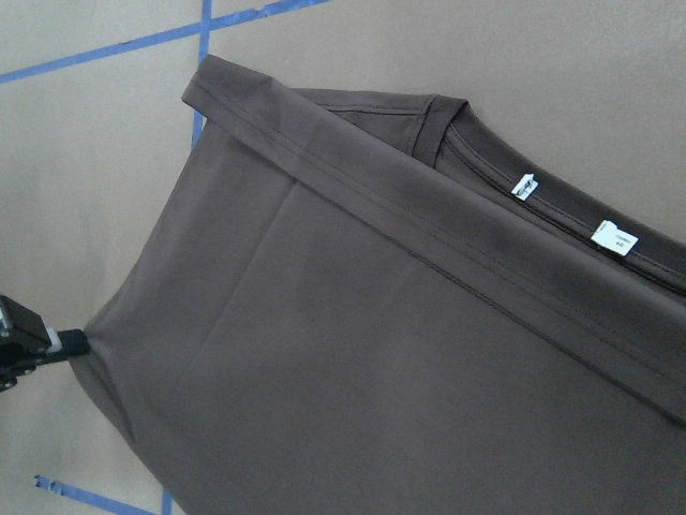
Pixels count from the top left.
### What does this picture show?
A black gripper at the edge of a dark, partly folded garment lying on a tan surface with blue tape lines.

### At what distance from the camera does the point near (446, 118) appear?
0.31 metres

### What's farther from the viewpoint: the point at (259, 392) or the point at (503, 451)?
the point at (259, 392)

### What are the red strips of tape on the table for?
The strips of tape are blue, not red, and the photo doesn't show what they are for.

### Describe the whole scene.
A dark grey garment, folded over on itself, covers most of a tan surface marked with strips of blue tape. Two small white labels show along a band of the fabric at the right. At the left edge, a black gripper is touching the garment's edge.

